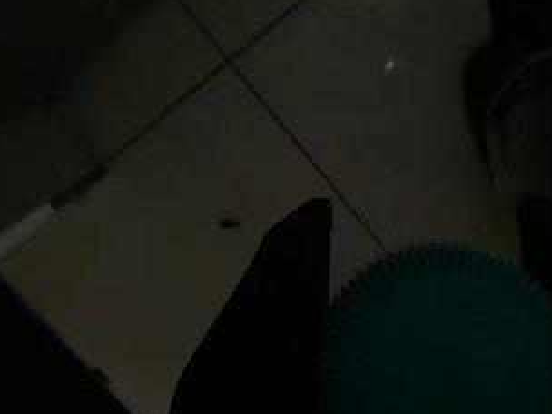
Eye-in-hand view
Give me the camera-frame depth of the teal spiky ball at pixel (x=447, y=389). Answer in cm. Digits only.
7.7
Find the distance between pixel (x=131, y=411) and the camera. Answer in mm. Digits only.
762
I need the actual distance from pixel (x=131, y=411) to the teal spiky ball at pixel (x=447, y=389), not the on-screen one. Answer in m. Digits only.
0.724
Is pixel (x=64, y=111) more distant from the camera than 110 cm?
no
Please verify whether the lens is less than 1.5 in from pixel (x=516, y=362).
no
